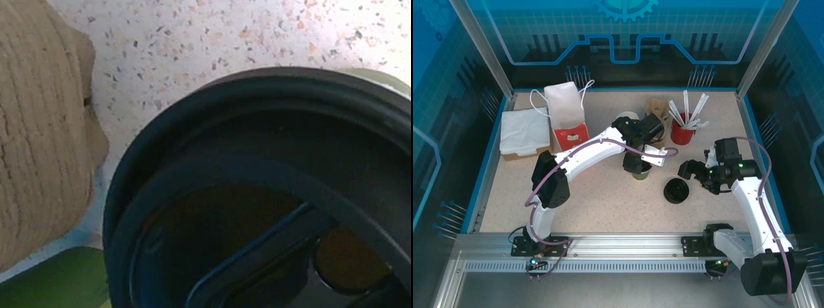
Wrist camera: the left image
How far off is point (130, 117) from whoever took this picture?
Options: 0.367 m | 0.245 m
0.245 m
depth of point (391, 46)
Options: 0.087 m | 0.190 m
0.190 m
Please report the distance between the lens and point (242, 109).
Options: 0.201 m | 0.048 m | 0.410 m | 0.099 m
0.099 m
